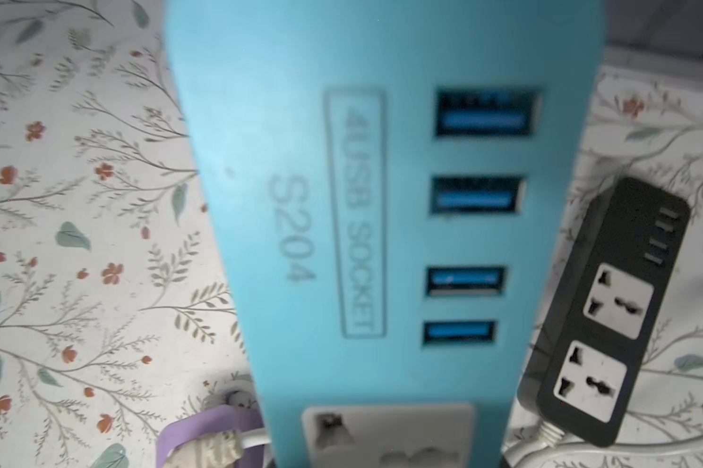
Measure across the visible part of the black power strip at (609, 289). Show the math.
True span ~ 15.6 cm
Endpoints: (561, 429), (647, 183)
Apparent span = sqrt((647 - 561)**2 + (429 - 183)**2) = 261 px
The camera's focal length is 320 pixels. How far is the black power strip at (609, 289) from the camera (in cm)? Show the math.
Distance from the camera = focal length * true span / apparent span = 320 * 15.6 / 261 = 19.1 cm
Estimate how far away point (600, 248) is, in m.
0.202
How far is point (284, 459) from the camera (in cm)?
6.5
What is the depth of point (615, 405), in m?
0.184
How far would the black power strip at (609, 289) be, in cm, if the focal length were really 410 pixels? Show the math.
Distance from the camera = focal length * true span / apparent span = 410 * 15.6 / 261 = 24.5 cm
